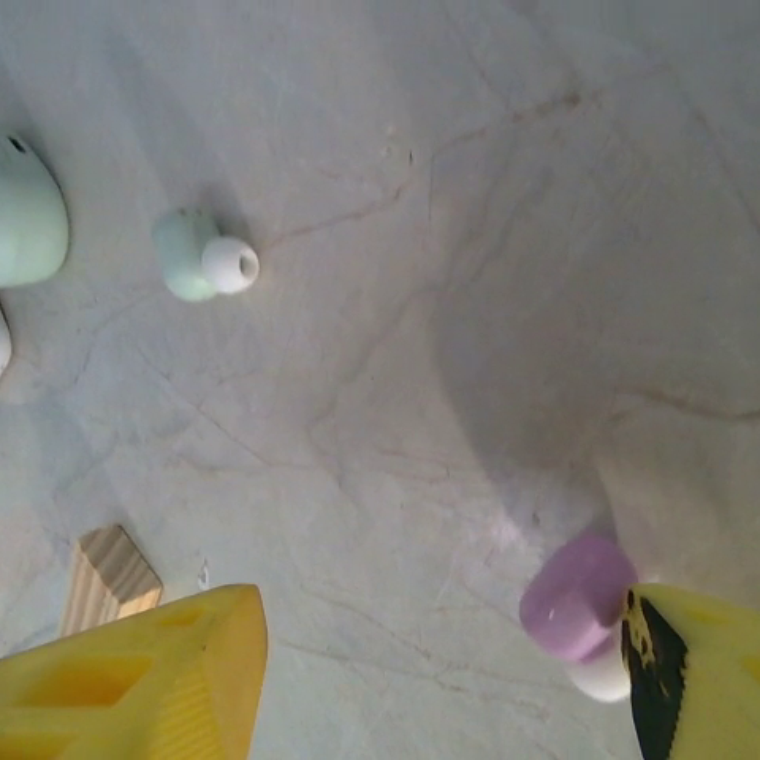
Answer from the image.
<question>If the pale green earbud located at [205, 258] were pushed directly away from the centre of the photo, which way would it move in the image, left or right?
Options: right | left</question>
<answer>left</answer>
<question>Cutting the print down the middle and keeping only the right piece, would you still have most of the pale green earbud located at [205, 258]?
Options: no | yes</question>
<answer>no</answer>
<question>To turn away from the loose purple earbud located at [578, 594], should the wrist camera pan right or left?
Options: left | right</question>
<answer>left</answer>
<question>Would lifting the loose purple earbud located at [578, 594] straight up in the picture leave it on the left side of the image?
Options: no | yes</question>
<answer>no</answer>
